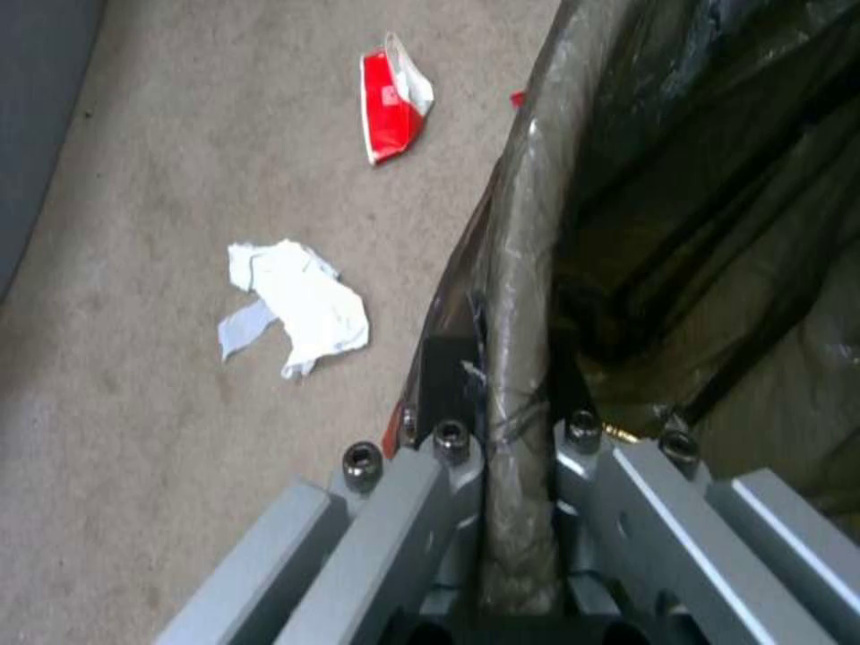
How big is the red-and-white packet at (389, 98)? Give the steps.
True span: about 10.4 cm
Edges: (361, 99), (432, 97)
Span in the image = sqrt((432 - 361)^2 + (99 - 97)^2) = 71 px
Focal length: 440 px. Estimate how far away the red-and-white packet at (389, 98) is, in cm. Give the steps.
Depth = focal length * true span / span in the image = 440 * 10.4 / 71 = 64.5 cm
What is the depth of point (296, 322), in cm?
53.9
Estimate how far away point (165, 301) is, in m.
0.590
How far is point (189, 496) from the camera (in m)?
0.494
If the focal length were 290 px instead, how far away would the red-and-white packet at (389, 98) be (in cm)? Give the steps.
Depth = focal length * true span / span in the image = 290 * 10.4 / 71 = 42.5 cm
